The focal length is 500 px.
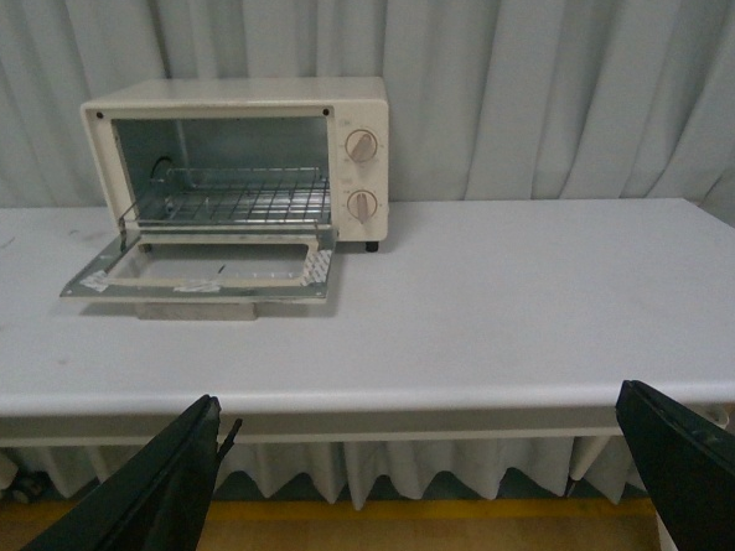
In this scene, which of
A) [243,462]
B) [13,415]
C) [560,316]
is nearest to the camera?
[13,415]

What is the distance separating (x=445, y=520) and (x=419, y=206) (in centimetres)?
72.0

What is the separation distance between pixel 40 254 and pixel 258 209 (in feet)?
1.035

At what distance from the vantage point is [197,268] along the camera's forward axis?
639mm

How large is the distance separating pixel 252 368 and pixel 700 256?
0.612 metres

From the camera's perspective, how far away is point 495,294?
1.976 feet

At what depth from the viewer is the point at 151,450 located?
0.080 m

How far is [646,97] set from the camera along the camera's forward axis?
745mm

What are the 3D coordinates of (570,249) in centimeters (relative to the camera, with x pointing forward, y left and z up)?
(69.9, -28.6, 3.6)

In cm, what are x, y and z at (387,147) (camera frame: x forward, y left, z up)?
(60.0, -2.4, 15.4)

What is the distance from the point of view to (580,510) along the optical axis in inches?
43.73

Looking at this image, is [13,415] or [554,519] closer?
[13,415]

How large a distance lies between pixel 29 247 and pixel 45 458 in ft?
1.512

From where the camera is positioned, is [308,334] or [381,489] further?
[381,489]

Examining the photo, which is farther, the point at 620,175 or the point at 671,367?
the point at 620,175

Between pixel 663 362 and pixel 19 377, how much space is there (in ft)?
2.131

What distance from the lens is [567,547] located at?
1.039 m

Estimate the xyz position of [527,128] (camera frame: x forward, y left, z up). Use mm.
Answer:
(754, -242, 223)

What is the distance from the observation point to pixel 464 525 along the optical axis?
3.545 ft

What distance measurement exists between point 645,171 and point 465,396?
23.07 inches

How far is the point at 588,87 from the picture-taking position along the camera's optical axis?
0.760 meters

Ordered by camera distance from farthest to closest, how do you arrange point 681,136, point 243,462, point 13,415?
point 243,462 → point 681,136 → point 13,415

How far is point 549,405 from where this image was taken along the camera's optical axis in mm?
460
